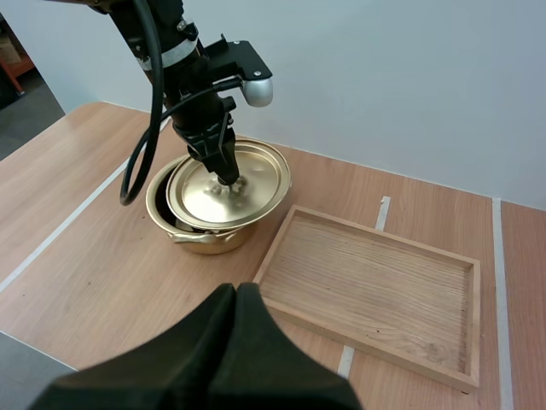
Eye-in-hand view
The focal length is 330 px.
**Question:** Estimate depth: point column 178, row 179. Report lengths in centimetres.
**Answer:** 45.9

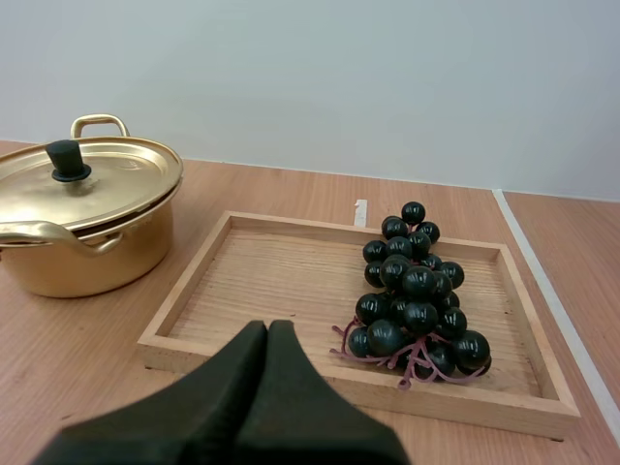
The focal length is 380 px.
**Question:** Estimate depth: point column 104, row 192. Report lengths in centimetres.
**Answer:** 28.7

